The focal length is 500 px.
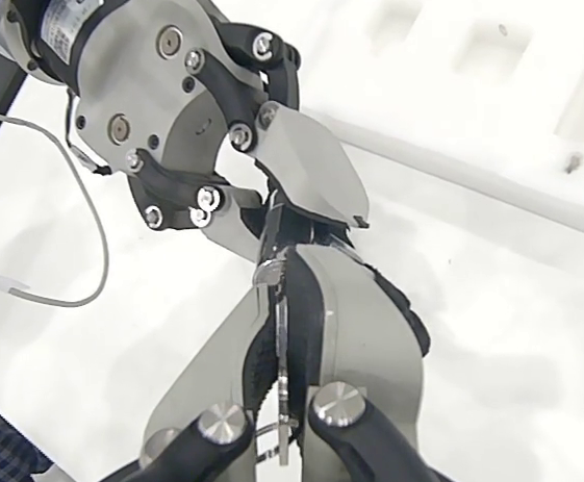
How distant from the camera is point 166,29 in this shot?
187mm

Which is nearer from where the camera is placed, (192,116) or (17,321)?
(192,116)

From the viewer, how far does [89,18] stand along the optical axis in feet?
0.63

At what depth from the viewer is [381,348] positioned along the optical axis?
0.319 ft

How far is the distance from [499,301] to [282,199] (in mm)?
265

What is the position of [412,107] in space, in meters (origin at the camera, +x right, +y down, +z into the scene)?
(0.093, -0.107, 0.411)

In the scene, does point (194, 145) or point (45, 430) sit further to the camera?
point (45, 430)

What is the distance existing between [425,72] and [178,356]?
332 mm

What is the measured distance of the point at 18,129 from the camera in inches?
25.59

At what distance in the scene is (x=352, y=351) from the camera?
96 millimetres

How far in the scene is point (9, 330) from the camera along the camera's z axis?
0.55 meters

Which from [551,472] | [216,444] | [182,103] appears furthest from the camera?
[551,472]

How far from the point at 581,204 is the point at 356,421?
12.52 inches

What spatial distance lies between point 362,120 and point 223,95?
0.842 feet

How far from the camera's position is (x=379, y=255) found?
0.42 meters

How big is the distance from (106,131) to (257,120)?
0.232 feet

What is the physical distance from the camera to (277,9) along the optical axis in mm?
537

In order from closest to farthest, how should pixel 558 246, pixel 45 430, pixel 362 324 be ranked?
pixel 362 324 < pixel 558 246 < pixel 45 430

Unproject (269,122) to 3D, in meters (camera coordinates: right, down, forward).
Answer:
(-0.010, -0.040, 0.173)

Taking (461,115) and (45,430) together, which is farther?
(45,430)

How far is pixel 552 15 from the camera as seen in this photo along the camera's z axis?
1.282 feet

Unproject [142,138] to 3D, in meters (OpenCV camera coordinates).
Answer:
(-0.061, -0.039, 0.199)

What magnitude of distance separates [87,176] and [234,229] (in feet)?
1.46
